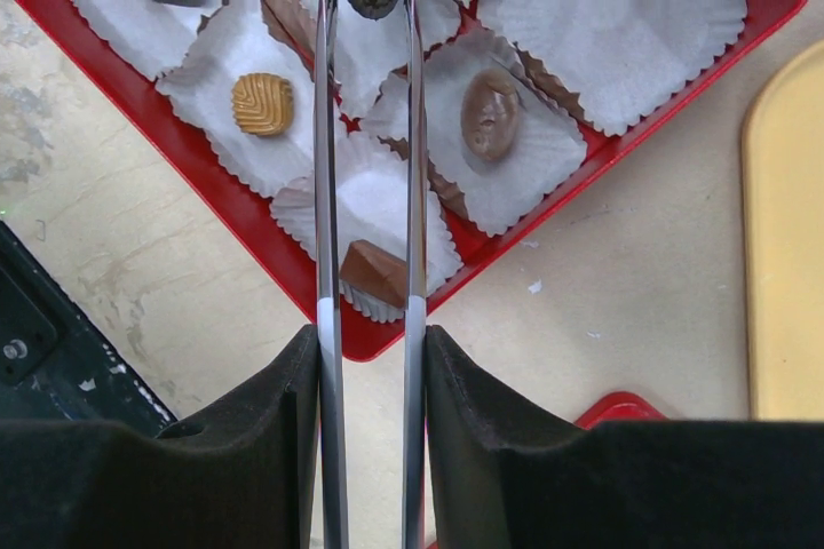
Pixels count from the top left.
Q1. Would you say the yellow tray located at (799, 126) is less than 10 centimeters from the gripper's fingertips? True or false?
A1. False.

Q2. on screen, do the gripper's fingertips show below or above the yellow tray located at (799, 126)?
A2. Below.

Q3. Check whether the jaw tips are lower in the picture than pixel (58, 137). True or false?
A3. True.

